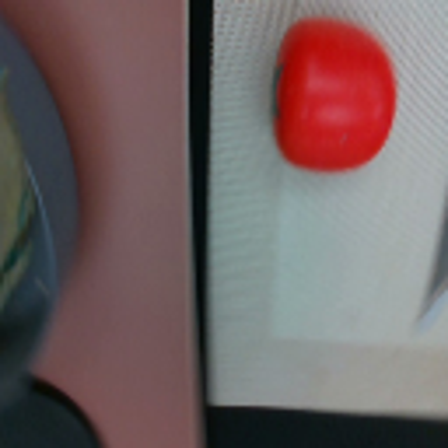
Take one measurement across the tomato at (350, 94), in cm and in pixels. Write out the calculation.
True size ≈ 5.2 cm
Endpoints: (278, 94), (393, 94)
Apparent size = 393 - 278 = 115 px
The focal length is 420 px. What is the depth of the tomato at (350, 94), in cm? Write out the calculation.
Depth = focal length * true size / apparent size = 420 * 5.2 / 115 = 19.0 cm
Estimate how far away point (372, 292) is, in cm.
26.0
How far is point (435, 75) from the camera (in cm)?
22.2
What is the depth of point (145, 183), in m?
0.224
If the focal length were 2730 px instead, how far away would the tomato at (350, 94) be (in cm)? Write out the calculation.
Depth = focal length * true size / apparent size = 2730 * 5.2 / 115 = 123.4 cm
